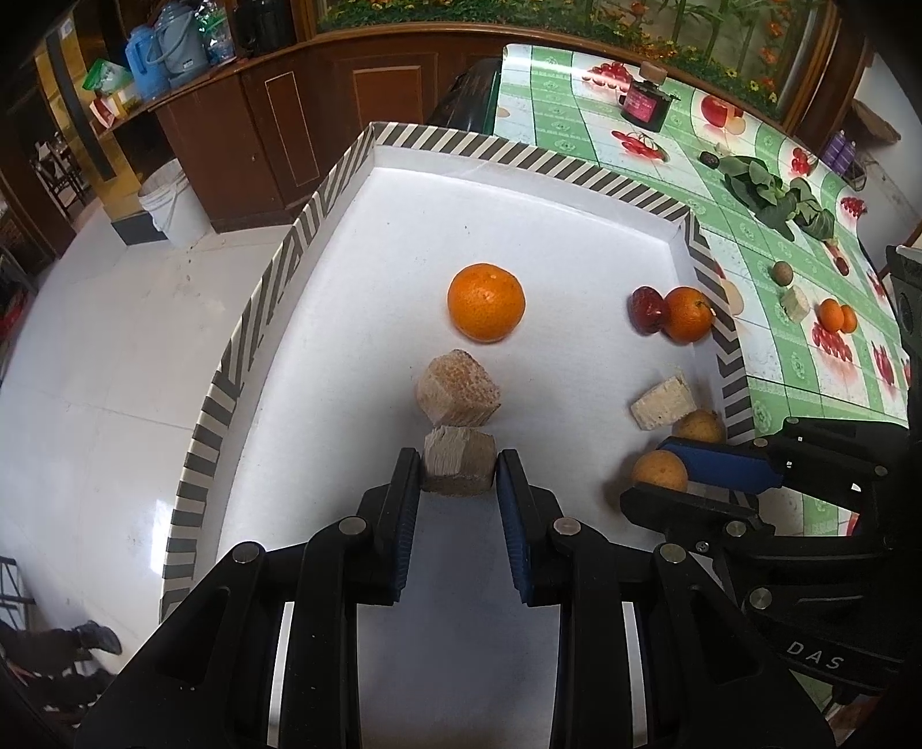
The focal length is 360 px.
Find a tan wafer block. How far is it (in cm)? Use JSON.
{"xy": [459, 468], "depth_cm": 10.7}
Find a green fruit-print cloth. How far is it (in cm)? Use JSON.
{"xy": [634, 137], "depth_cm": 30.2}
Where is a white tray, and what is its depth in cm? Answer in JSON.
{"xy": [518, 230], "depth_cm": 19.8}
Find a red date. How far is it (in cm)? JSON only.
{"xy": [646, 307], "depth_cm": 16.5}
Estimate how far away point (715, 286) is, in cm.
16.3
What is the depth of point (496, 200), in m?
0.207
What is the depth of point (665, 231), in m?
0.208
